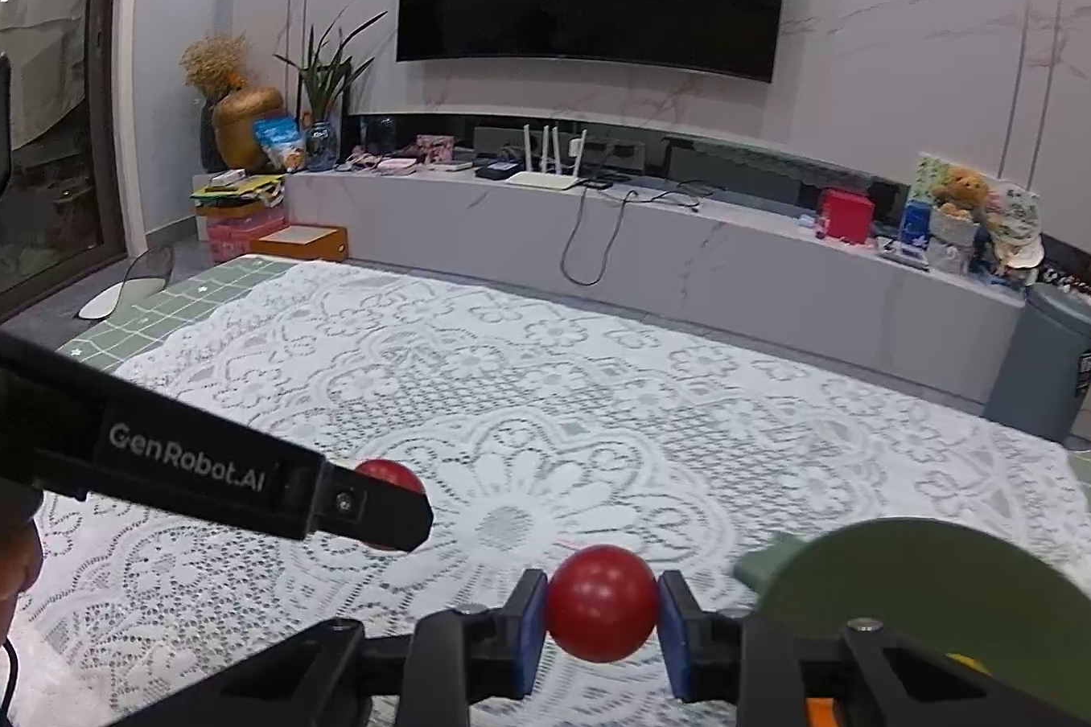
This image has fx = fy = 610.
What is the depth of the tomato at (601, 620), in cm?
14.1
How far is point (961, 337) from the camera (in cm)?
137.2
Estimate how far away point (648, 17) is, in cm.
135.6
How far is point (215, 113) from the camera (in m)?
1.73
